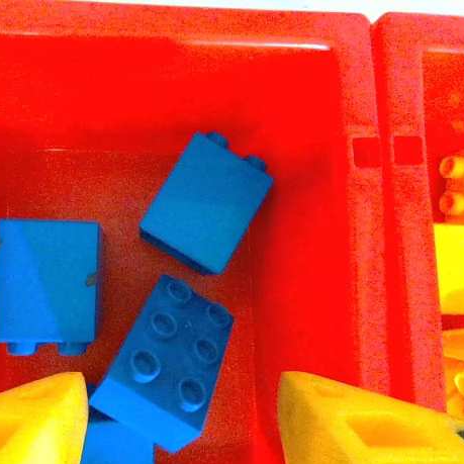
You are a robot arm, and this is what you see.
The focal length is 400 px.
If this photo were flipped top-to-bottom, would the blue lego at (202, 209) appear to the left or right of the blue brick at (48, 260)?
right
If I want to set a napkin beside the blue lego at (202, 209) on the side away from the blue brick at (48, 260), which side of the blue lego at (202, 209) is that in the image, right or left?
right
